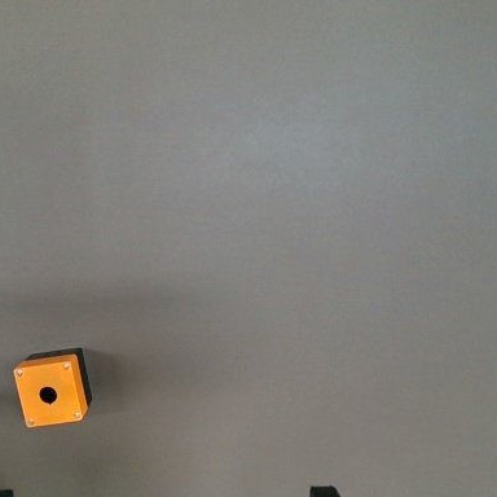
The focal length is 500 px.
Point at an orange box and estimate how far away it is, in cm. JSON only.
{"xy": [53, 381], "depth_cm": 60.6}
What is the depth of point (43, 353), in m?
0.661
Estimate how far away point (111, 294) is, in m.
0.645
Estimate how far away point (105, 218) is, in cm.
62.4
